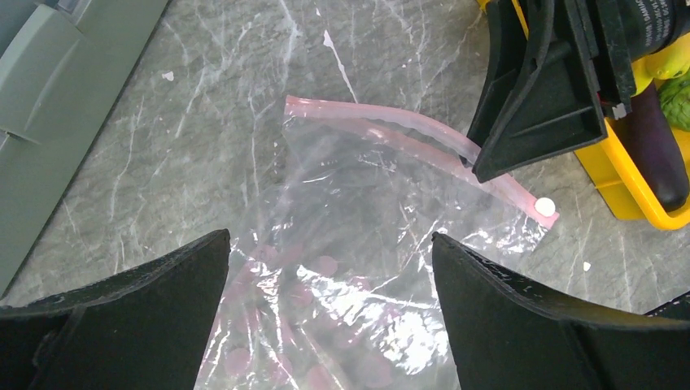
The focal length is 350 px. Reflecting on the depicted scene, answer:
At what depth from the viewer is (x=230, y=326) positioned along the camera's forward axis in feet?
1.119

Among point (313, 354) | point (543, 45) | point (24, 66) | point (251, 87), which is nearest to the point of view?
point (543, 45)

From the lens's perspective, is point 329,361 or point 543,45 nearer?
point 543,45

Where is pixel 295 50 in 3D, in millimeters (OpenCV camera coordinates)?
(-54, -165, 394)

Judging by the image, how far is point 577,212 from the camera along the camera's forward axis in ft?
1.308

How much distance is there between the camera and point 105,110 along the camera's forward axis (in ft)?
1.130

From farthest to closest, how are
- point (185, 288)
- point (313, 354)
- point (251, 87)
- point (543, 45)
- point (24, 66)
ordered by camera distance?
1. point (251, 87)
2. point (313, 354)
3. point (24, 66)
4. point (543, 45)
5. point (185, 288)

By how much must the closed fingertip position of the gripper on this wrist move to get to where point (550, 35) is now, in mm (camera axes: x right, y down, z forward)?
(125, -111, 51)

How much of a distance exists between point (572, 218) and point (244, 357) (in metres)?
0.384

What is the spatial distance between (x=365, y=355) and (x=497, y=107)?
0.851 ft

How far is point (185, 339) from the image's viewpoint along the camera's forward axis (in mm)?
109

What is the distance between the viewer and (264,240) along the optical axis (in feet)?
1.173

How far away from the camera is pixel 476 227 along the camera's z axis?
1.257ft

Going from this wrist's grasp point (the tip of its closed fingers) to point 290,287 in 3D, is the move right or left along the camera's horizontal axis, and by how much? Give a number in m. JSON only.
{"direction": "left", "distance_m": 0.048}

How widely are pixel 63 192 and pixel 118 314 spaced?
342 mm

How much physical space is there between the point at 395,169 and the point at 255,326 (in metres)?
0.217

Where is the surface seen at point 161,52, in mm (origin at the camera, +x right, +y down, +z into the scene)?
(-198, -157, 378)

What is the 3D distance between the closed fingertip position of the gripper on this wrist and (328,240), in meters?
0.217

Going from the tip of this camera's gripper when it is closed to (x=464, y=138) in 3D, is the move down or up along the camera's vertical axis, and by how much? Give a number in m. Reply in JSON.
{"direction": "up", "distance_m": 0.062}

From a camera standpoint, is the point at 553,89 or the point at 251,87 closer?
the point at 553,89

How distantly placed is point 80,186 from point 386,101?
1.082ft

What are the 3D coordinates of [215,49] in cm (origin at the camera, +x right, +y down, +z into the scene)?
(-14.2, -16.3, 38.5)

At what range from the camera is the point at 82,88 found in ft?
0.962

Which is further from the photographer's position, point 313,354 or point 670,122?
point 670,122

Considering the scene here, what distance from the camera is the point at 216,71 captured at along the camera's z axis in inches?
14.99

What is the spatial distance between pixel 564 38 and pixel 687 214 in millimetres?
276

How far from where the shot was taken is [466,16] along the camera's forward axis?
42.5 centimetres
